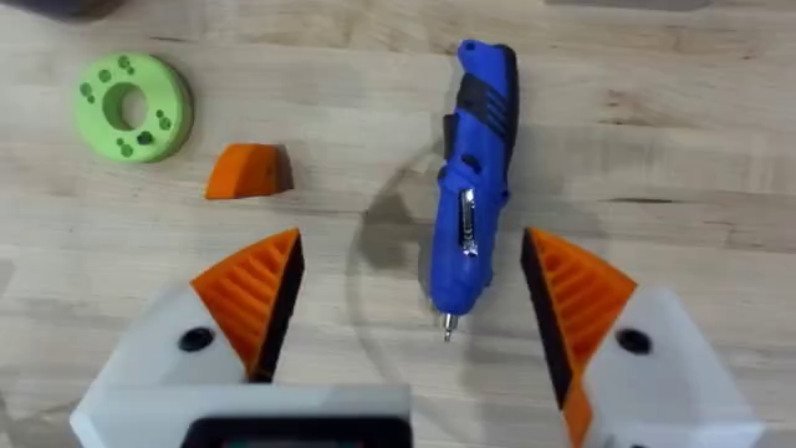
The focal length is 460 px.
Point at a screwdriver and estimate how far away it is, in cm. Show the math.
Pixel: (473, 187)
Edge pixels: (452, 332), (491, 45)
Size in the image = √((491 − 452)² + (332 − 45)²) = 290 px
Real size ≈ 21.8 cm
Depth = focal length × real size / size in the image = 460 × 21.8 / 290 = 34.6 cm
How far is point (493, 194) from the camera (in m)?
0.329
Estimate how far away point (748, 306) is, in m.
0.362
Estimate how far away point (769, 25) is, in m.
0.344
